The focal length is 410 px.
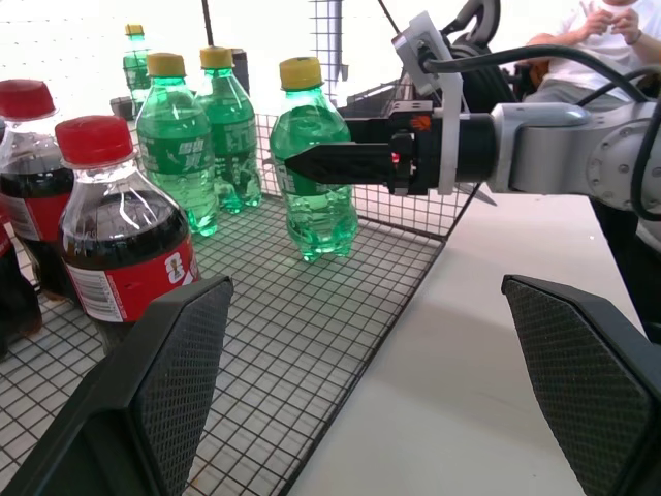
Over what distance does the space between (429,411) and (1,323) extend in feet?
0.873

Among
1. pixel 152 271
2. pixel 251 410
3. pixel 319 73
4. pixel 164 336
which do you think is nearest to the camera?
pixel 164 336

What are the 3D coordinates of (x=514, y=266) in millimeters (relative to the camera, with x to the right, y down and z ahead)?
(166, 15, 369)

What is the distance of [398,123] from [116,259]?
0.643ft

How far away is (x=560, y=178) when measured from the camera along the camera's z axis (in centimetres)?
25.0

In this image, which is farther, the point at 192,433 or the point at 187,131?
the point at 187,131

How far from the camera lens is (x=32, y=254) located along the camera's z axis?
10.79 inches

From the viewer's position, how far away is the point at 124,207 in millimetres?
189

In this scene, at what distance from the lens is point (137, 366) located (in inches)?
2.47

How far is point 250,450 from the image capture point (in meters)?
0.215

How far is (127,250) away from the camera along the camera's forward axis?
0.188 m

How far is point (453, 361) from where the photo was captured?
0.891ft

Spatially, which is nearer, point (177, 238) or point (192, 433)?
point (192, 433)

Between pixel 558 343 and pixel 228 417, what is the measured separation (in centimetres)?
19.7

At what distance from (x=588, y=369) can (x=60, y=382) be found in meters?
0.284

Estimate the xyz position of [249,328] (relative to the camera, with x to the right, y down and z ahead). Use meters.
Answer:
(-0.058, 0.056, 0.292)

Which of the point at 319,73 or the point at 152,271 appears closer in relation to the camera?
the point at 152,271

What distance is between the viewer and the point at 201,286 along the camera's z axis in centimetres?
9.1

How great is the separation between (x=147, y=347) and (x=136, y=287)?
0.477ft

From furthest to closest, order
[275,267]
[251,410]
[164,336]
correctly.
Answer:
[275,267] → [251,410] → [164,336]

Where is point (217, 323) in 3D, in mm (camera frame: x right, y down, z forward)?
(-26, 17, 93)

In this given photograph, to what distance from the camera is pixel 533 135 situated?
0.801 ft

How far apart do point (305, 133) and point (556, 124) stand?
161mm
